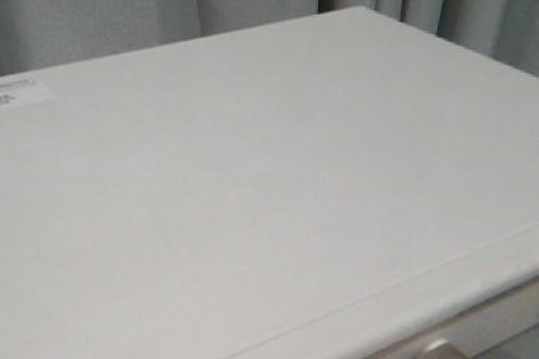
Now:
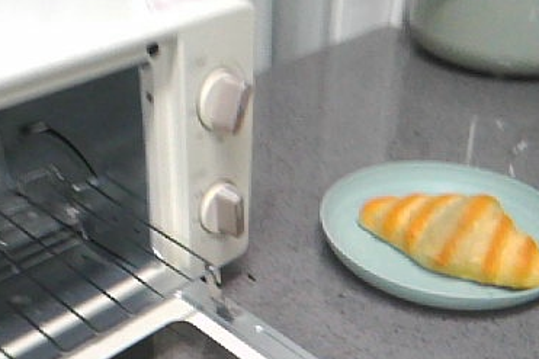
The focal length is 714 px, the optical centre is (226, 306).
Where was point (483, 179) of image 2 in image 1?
out of view
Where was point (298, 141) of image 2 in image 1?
out of view
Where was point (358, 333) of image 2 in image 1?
out of view
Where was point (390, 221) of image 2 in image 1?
out of view
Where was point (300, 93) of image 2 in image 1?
out of view
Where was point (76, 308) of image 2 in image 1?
out of view
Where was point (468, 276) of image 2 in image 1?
out of view
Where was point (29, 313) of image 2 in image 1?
out of view
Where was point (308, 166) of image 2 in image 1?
out of view
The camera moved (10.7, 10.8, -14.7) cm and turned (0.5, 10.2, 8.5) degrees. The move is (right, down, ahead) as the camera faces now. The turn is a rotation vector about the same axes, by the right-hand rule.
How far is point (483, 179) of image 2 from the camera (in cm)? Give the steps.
In image 1: out of view, so can't triangulate
Estimated depth ≈ 63.7 cm
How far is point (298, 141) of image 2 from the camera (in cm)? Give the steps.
In image 1: out of view, so can't triangulate
Estimated depth ≈ 73.4 cm
